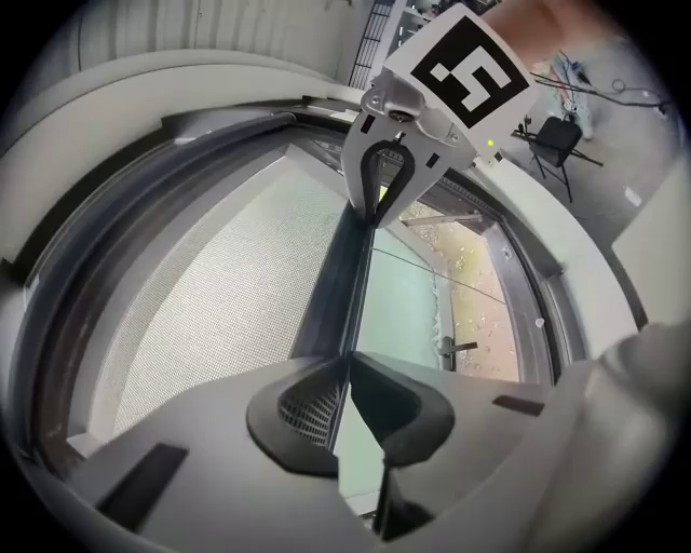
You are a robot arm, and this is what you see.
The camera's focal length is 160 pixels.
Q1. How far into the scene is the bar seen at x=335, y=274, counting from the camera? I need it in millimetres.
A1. 139 mm.

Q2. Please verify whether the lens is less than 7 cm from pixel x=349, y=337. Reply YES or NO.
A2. NO.

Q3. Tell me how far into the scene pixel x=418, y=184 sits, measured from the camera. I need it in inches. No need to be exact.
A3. 5 in.

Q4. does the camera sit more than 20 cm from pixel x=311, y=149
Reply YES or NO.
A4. YES.

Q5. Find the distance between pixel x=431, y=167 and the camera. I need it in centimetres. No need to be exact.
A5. 12 cm.

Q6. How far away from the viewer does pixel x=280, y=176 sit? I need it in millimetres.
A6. 403 mm.

